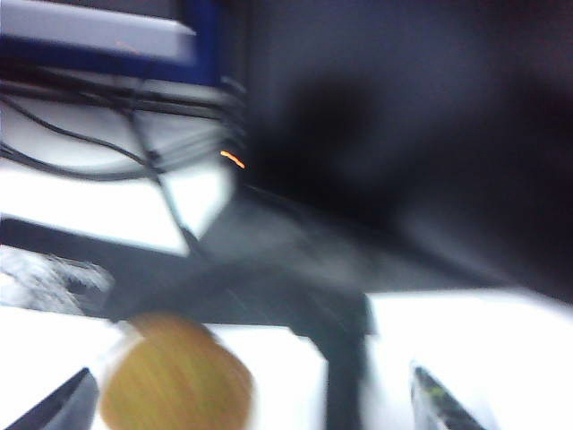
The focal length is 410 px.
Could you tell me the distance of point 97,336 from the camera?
0.225 m

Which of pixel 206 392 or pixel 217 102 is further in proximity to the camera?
pixel 217 102

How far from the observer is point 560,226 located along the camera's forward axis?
21.4 cm

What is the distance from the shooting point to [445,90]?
0.173 metres

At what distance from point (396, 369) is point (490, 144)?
0.131 m

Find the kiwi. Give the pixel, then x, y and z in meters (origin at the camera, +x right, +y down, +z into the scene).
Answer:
(175,379), at (-0.049, 0.070, 0.173)

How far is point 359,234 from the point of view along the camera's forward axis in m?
0.276

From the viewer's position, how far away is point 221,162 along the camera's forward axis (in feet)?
1.054

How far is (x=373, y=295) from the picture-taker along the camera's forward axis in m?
0.258

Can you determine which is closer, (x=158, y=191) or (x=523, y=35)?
(x=523, y=35)

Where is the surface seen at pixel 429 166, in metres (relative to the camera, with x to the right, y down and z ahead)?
(0.070, -0.024, 0.208)

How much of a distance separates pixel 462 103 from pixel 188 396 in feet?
0.557

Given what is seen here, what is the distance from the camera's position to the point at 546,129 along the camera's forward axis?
17.5 cm

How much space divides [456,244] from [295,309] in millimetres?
105

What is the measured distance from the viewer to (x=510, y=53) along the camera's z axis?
15.6 centimetres

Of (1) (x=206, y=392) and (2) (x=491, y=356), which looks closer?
(1) (x=206, y=392)

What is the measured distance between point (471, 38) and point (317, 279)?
0.160 m

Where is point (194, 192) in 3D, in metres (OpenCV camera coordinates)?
(-0.071, -0.016, 0.299)
